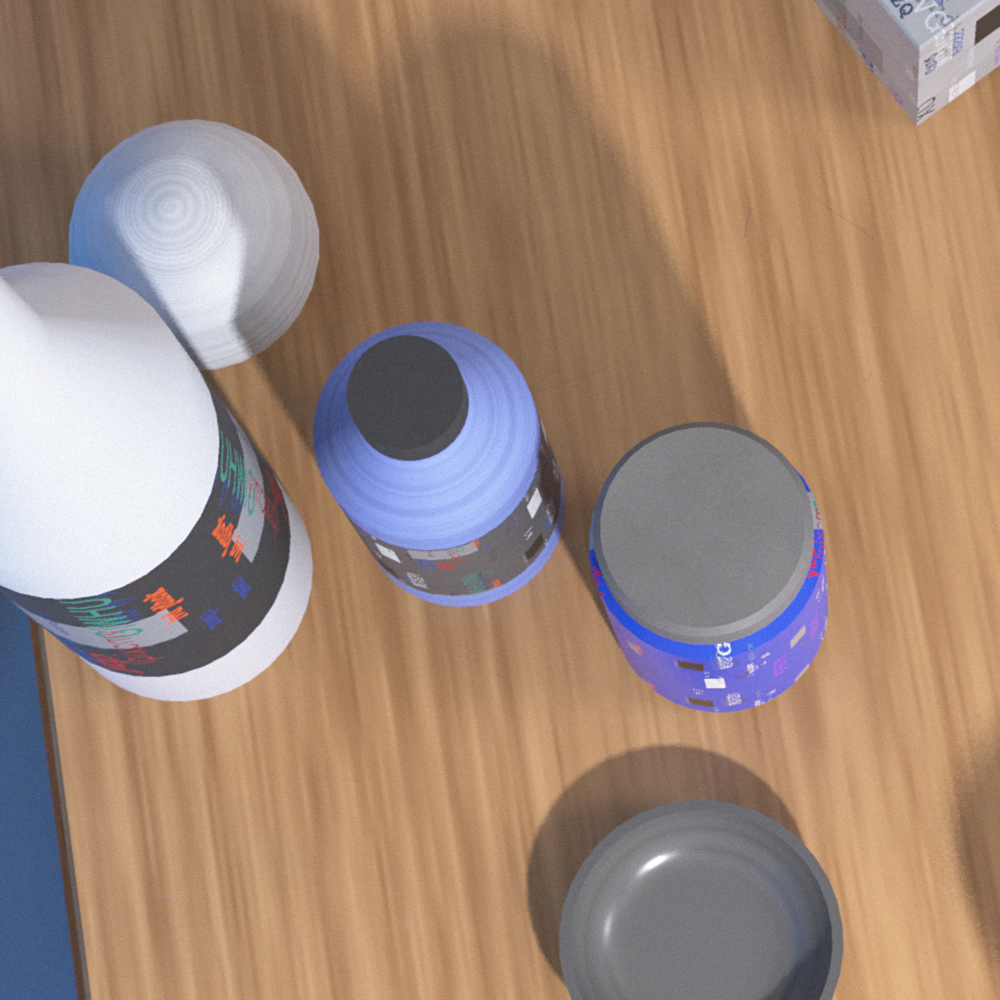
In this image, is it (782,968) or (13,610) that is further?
(13,610)

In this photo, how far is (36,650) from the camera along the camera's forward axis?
5.797 feet

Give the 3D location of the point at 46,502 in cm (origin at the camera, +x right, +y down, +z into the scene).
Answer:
(-10.5, 0.1, 81.5)

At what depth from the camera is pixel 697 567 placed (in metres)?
0.897

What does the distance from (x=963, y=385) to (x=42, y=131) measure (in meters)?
0.286

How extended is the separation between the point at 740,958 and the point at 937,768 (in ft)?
0.253

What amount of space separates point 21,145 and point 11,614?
2.293ft

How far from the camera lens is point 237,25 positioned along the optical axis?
3.479 ft

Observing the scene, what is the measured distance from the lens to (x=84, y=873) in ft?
3.303

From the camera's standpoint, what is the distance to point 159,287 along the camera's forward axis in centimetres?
97.6

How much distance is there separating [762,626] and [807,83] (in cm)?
20.7

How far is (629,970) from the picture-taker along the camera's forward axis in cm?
98.0

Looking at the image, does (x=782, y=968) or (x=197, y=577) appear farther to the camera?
(x=782, y=968)

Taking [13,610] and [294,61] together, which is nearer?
[294,61]

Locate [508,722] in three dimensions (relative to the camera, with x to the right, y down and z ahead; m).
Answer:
(0.002, 0.064, 1.004)

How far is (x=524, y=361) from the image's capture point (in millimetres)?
1027

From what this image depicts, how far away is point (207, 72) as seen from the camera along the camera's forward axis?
1058 mm
